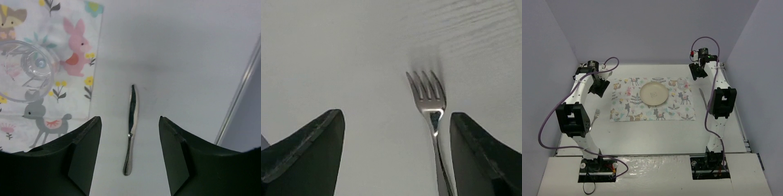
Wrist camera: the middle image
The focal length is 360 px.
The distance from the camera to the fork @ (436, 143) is 0.320m.
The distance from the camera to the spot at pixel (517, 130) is 0.295m.
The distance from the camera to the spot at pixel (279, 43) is 0.297m.
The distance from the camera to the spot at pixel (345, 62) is 0.294m.
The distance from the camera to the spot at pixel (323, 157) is 0.123m.
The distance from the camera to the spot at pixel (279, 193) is 0.082m.
